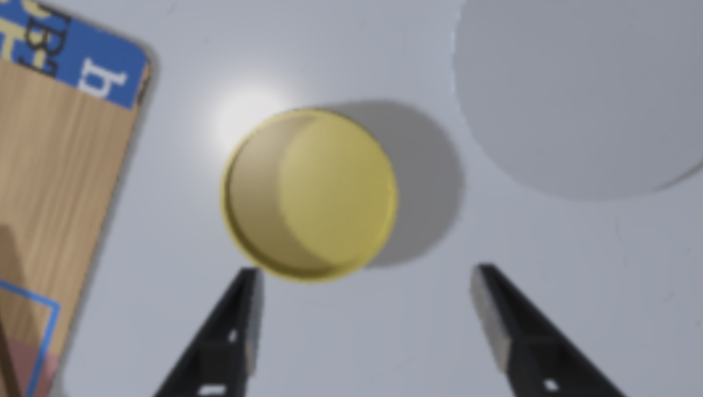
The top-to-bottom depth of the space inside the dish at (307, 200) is 10mm.
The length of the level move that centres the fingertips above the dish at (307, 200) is 22mm.
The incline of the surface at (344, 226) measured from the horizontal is 0 deg.
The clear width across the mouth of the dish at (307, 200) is 61mm.
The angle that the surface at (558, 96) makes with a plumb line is 90 deg.
